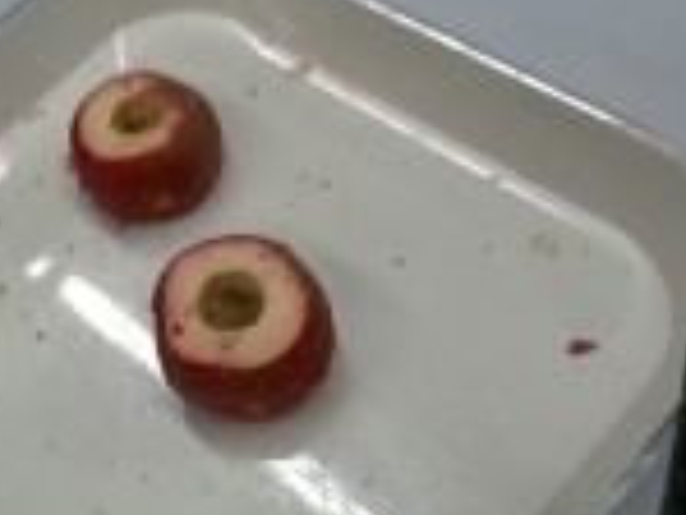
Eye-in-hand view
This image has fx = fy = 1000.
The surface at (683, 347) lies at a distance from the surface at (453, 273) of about 0.038m.
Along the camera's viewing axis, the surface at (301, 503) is 0.162m out.
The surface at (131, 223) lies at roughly 0.193m from the camera.
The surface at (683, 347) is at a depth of 0.167m.
